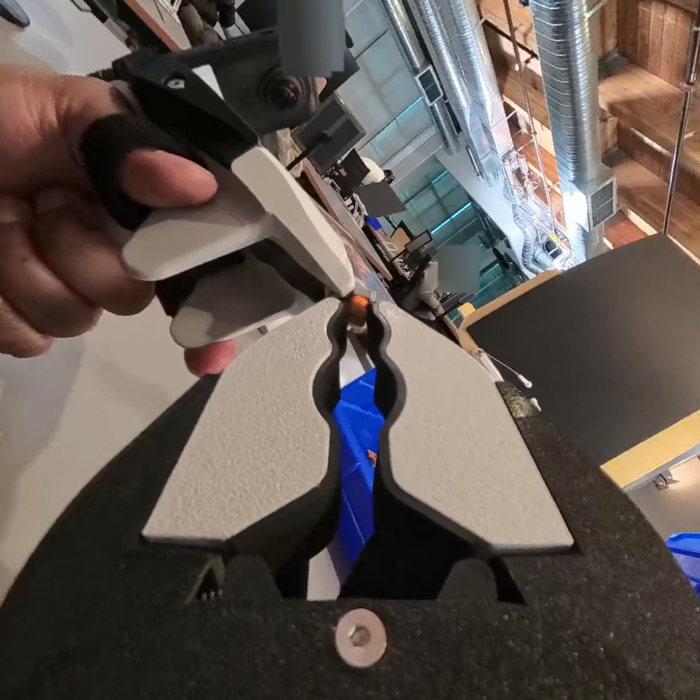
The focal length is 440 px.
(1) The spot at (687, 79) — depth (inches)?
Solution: about 98.5in
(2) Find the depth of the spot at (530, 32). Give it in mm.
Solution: about 4303mm
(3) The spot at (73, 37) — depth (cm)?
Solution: about 52.3cm
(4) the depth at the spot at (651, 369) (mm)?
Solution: about 663mm
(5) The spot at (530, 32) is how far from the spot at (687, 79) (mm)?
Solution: about 2441mm
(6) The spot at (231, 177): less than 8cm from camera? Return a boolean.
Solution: false
